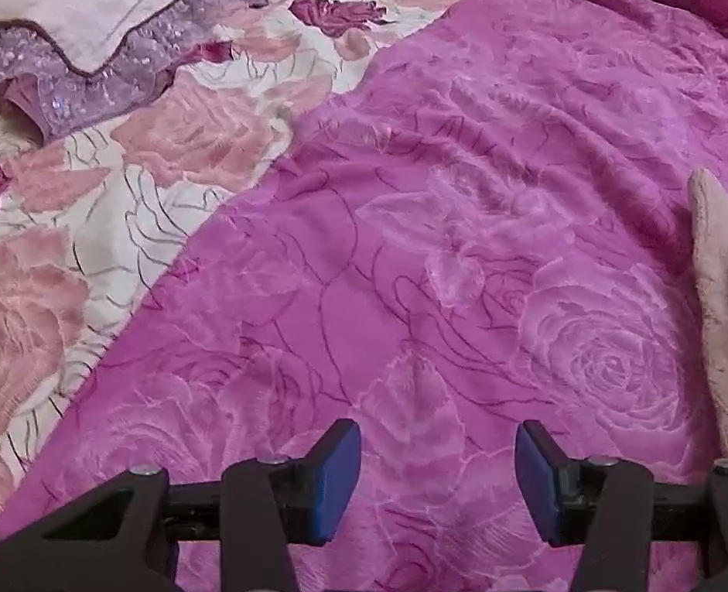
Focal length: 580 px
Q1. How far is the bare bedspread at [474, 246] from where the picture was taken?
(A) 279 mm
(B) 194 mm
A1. A

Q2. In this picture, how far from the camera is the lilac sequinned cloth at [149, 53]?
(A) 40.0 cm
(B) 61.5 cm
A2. A

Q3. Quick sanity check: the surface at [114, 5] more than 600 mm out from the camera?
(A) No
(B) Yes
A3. A

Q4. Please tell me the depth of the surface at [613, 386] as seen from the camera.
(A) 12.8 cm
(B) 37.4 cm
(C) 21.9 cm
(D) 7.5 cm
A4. C

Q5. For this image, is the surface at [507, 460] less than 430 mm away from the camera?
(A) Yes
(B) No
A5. A

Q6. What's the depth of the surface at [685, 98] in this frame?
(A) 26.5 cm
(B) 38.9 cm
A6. B

